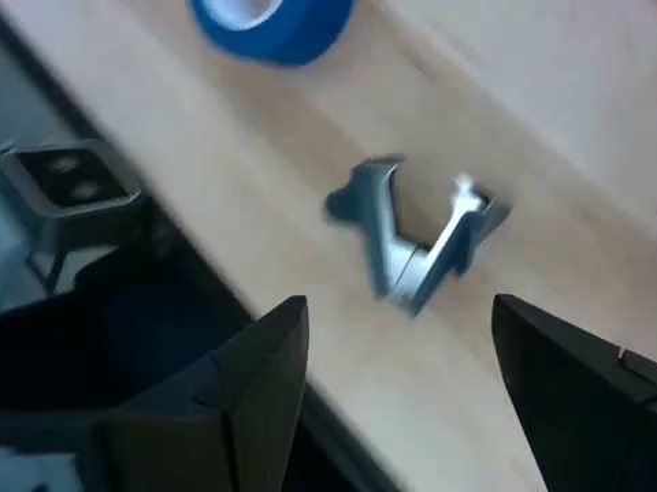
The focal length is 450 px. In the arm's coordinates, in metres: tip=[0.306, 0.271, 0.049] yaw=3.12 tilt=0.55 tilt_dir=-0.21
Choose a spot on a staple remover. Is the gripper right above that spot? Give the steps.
Staple remover: at (415, 246)
Going straight down, the gripper lands at: (468, 272)
Error right in the image ≈ -0.016 m
Error up in the image ≈ 0.007 m
Image right, in the arm's axes = (cos(yaw), sin(yaw)) = (cos(3.12), sin(3.12)) = (-1.000, 0.022)
Image up, in the arm's axes = (-sin(yaw), cos(yaw)) = (-0.022, -1.000)
Move = error right · image right + error up · image up = -0.016 · (-1.000, 0.022) + 0.007 · (-0.022, -1.000) = (0.016, -0.007) m
New position = tip + move = (0.306, 0.271) + (0.016, -0.007) = (0.322, 0.264) m
Length of the move = √(0.016² + (-0.007)²) = 0.017 m
Lined up (within 0.02 m)? 0.017 < 0.02, so yes
